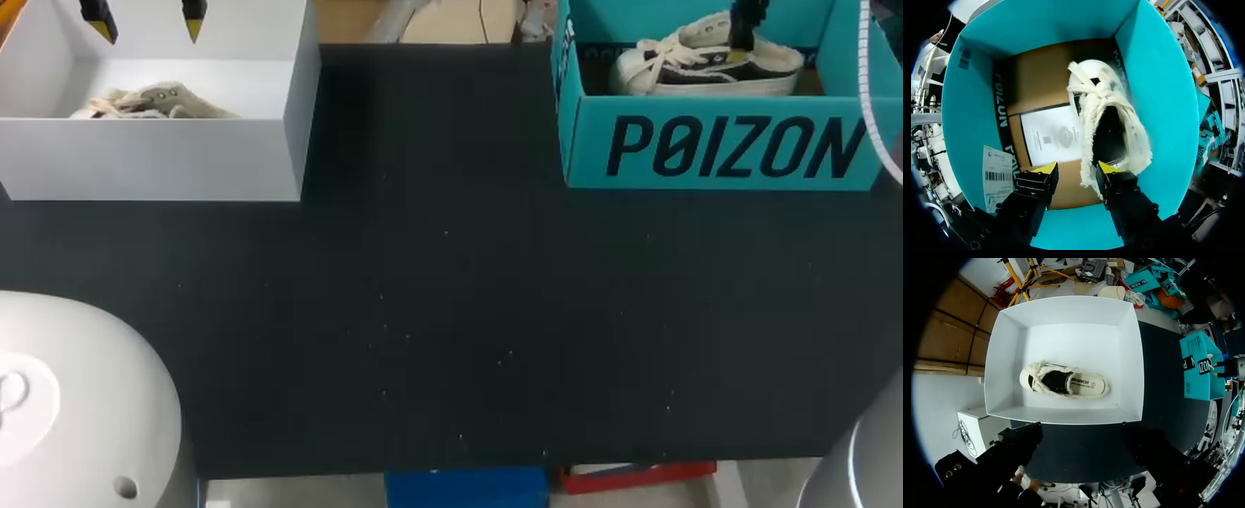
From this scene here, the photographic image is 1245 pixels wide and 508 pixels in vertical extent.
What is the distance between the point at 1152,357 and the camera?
347 mm

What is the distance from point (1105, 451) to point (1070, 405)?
0.22m

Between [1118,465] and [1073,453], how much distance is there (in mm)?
200

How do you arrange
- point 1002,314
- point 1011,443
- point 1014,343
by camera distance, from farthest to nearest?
point 1014,343 > point 1002,314 > point 1011,443

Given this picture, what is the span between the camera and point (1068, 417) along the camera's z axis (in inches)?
9.70

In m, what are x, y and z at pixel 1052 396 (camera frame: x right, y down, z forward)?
(-0.093, 0.032, 0.342)

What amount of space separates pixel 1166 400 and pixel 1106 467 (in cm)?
36.0

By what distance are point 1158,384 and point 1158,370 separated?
55 millimetres

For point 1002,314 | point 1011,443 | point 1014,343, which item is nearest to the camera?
point 1011,443

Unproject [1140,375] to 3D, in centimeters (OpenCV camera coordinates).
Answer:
(12.7, -2.4, 21.2)

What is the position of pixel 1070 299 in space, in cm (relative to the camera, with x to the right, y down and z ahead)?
(-2.8, -21.9, 21.3)

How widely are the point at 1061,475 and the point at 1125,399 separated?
15.77 inches

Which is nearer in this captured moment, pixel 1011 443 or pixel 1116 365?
pixel 1011 443

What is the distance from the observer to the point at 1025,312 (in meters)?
0.25

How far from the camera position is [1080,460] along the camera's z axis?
1.136ft

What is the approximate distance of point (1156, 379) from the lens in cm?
34.7

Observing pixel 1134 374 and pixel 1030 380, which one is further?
pixel 1030 380

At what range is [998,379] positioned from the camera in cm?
25.7

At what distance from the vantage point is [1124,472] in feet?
1.15

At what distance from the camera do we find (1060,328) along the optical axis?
339mm

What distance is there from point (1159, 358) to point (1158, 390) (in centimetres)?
12.6

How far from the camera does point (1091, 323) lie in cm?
34.0

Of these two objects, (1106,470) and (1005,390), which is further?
(1106,470)
